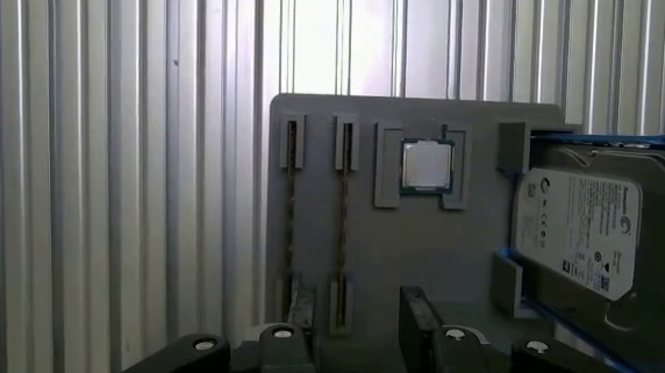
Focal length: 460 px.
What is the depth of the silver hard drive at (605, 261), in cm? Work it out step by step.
Actual size ≈ 10.0 cm
Edges: (605, 146), (605, 351)
Apparent size = 351 - 146 = 205 px
Distance from the camera = focal length * actual size / apparent size = 460 * 10.0 / 205 = 22.4 cm
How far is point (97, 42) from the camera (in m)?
0.314
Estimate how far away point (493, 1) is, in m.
0.324
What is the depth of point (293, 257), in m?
0.318
